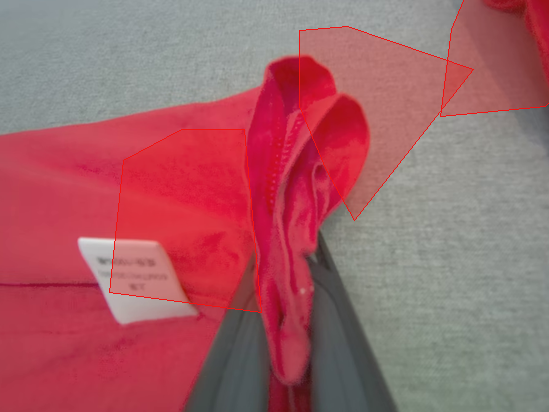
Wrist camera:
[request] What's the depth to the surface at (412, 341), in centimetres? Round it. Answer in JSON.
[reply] {"value_cm": 9}
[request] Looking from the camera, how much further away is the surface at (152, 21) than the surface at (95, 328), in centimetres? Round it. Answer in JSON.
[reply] {"value_cm": 11}
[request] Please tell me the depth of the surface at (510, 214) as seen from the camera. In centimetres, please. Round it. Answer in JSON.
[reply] {"value_cm": 10}
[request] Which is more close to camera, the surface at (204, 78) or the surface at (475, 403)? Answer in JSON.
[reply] {"value": "surface at (475, 403)"}
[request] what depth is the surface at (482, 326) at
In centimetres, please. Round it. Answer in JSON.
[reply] {"value_cm": 9}
